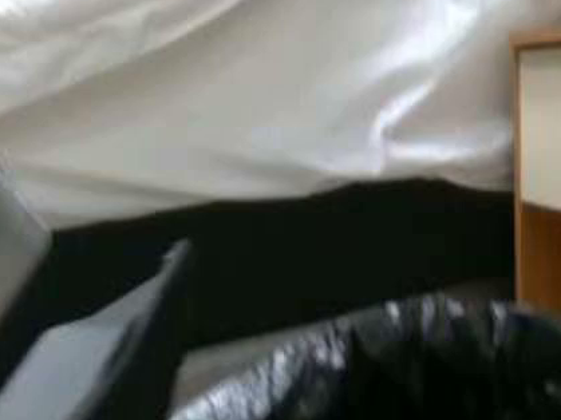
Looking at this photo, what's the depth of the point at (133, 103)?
Somewhere near 29.9 inches.

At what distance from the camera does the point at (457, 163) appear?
I'd say 33.4 inches.

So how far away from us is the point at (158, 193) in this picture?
It's about 31.0 inches away.

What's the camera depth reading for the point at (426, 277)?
Estimated at 35.4 inches.

